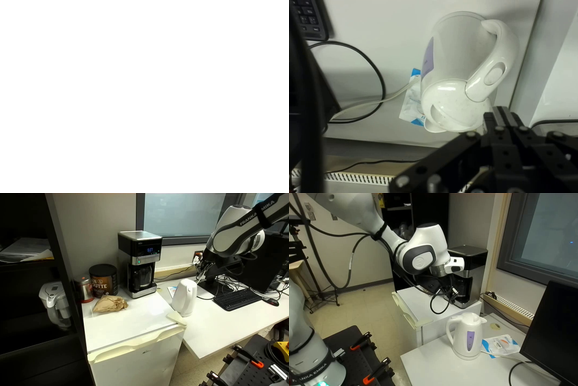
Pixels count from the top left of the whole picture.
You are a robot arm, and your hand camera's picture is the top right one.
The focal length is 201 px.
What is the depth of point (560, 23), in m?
0.33
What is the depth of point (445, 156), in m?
0.10
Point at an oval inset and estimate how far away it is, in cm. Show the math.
Position in the image: (494, 76)
Edge pixels: (485, 83), (503, 65)
Span in the image = √((503 − 485)² + (83 − 65)²) = 25 px
Real span ≈ 3.3 cm
Distance from the camera = focal length × real span ÷ span in the image = 201 × 3.3 ÷ 25 = 26.5 cm
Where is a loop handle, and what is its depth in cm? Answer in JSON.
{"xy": [506, 41], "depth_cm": 25.1}
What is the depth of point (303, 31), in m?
0.46
